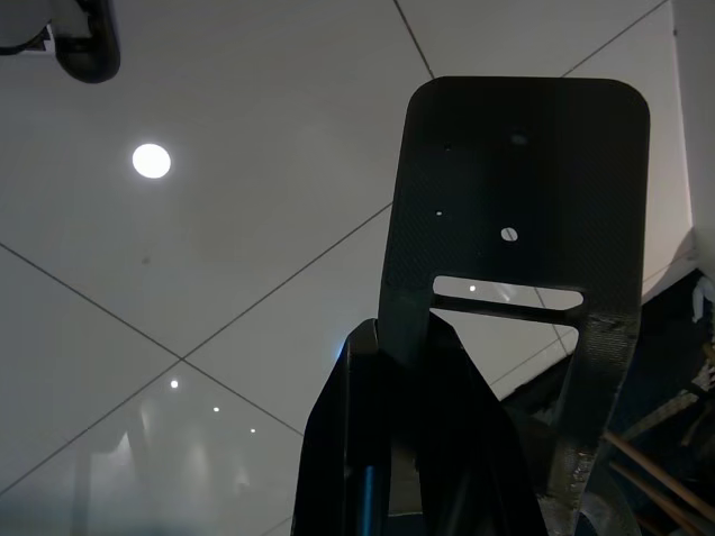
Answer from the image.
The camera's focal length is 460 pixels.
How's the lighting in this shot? Dim, with bright glare spots
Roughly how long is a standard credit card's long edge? About 85.6 mm
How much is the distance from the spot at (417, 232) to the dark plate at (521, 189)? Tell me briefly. The spot at (417, 232) and the dark plate at (521, 189) sit about 2.1 cm from each other.
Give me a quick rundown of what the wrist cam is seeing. A dark, rounded plate with a slot and a few small holes is in front of the camera, next to black gripper-like parts. Behind it is a glossy pale tiled surface with dark seams and reflected lights. The right edge has a dark cluttered area with some brown stick-like pieces.
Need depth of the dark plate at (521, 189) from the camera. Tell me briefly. Measured from the camera, the dark plate at (521, 189) is 8.5 cm away.
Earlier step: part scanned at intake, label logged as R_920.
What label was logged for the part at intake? R_920
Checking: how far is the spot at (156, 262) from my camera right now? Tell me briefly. Measured from the camera, the spot at (156, 262) is 66.7 cm away.
